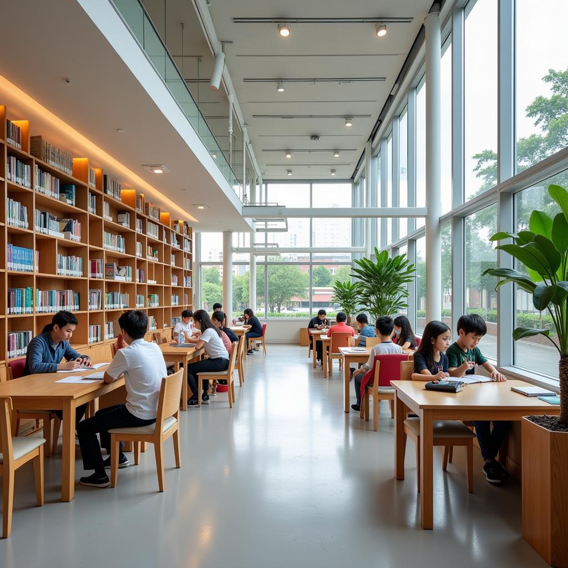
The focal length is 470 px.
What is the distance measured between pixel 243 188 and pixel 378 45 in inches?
168

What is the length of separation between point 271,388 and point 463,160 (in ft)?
13.8

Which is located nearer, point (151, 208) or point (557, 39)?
point (557, 39)

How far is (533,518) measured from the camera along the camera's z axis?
2.56m

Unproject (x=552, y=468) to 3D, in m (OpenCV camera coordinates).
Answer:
(1.35, 0.93, 2.37)

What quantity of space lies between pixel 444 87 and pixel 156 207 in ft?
17.7

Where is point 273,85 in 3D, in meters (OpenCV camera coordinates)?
(-0.20, -3.72, 8.85)

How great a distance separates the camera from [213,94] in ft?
25.9

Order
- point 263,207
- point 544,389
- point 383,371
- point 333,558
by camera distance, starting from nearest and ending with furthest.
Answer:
point 333,558
point 544,389
point 383,371
point 263,207

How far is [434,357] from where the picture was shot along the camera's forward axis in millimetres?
3980

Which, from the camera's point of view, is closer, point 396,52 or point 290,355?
point 396,52

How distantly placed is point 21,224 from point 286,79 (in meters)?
5.68

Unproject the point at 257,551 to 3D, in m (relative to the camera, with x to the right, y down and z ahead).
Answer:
(-0.14, 1.42, 2.52)

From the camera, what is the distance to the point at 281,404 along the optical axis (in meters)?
6.08

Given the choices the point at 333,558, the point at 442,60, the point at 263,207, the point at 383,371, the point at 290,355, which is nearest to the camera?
the point at 333,558

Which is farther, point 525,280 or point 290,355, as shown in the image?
point 290,355

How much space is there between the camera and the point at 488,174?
5.29 metres

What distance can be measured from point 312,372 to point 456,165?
177 inches

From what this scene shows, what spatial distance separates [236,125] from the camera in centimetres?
983

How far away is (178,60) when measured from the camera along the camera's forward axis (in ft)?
19.3

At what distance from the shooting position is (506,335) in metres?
4.73

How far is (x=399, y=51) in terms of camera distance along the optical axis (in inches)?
301

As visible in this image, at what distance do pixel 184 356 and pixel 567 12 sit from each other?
5002 mm
